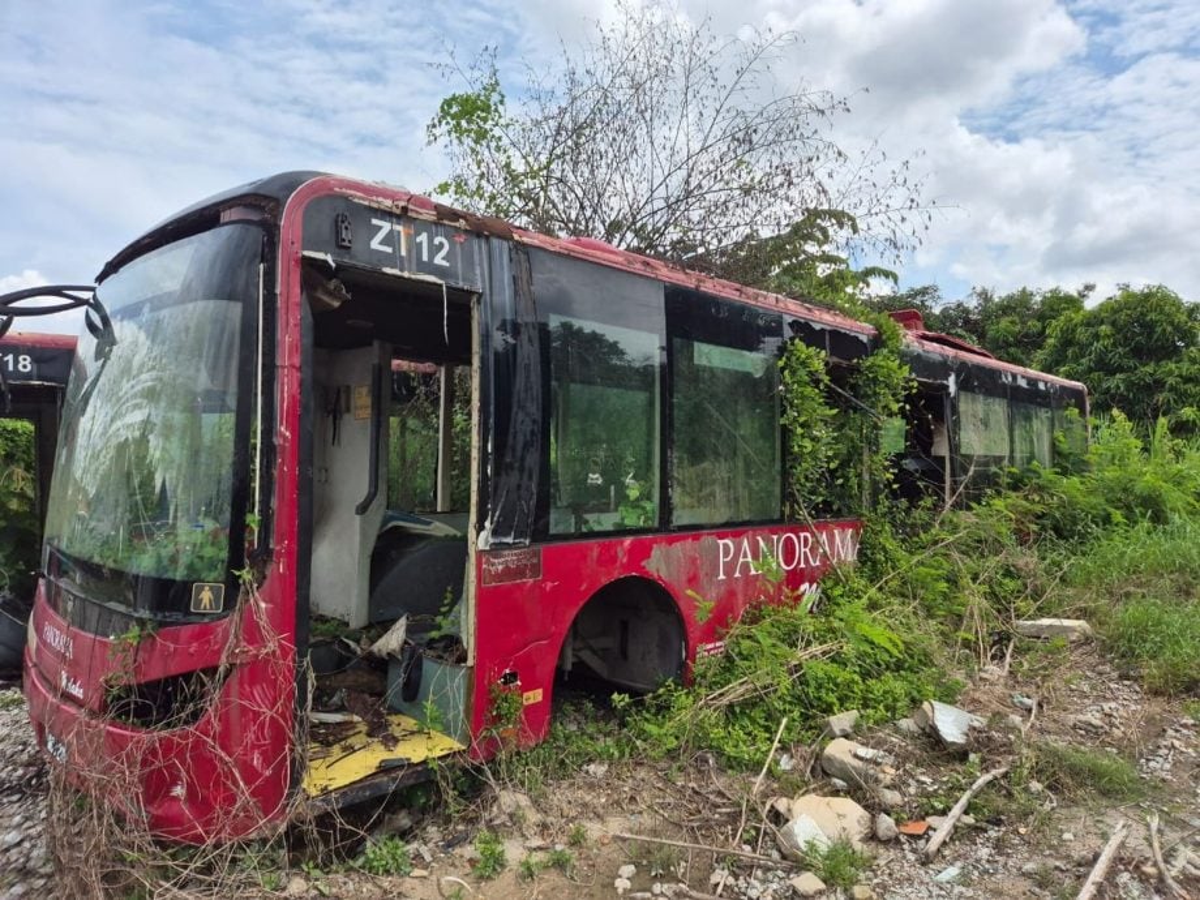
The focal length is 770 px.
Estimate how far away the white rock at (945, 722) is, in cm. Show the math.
Opposite edges: (920, 707), (971, 740)
Actual size ~ 32.2 cm
Size in pixels = sqrt((971 - 920)**2 + (740 - 707)**2) = 61 px
Depth = focal length * actual size / size in pixels = 770 * 32.2 / 61 = 406.5 cm
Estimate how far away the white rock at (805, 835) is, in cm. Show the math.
Opposite edges: (779, 840), (830, 840)
Actual size ~ 21.3 cm
Size in pixels = 830 - 779 = 51 px
Depth = focal length * actual size / size in pixels = 770 * 21.3 / 51 = 321.6 cm
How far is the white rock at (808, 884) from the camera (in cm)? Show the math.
Opposite edges: (790, 884), (825, 884)
Actual size ~ 13.4 cm
Size in pixels = 825 - 790 = 35 px
Depth = focal length * actual size / size in pixels = 770 * 13.4 / 35 = 294.8 cm
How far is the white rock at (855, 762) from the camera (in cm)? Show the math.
Opposite edges: (821, 751), (889, 777)
Actual size ~ 34.8 cm
Size in pixels = sqrt((889 - 821)**2 + (777 - 751)**2) = 73 px
Depth = focal length * actual size / size in pixels = 770 * 34.8 / 73 = 367.1 cm
